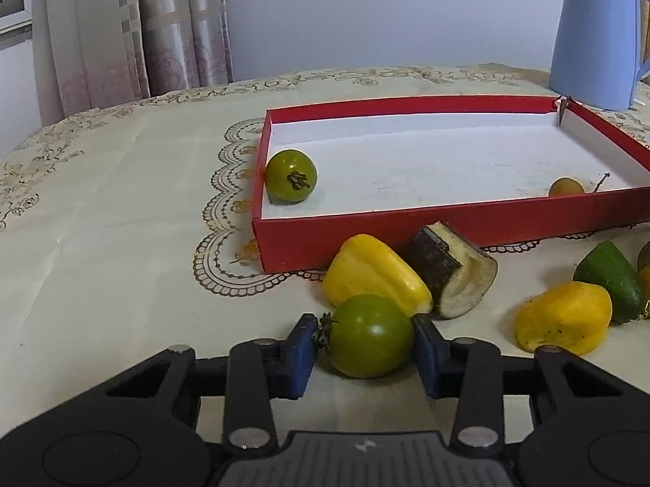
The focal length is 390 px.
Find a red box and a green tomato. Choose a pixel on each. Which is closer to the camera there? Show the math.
Red box: pixel (389, 145), depth ~ 33.3 cm
Green tomato: pixel (291, 171), depth ~ 24.1 cm
Depths: 24.1 < 33.3
Answer: green tomato
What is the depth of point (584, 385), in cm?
7.8
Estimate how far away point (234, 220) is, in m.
0.25
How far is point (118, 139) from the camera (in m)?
0.39
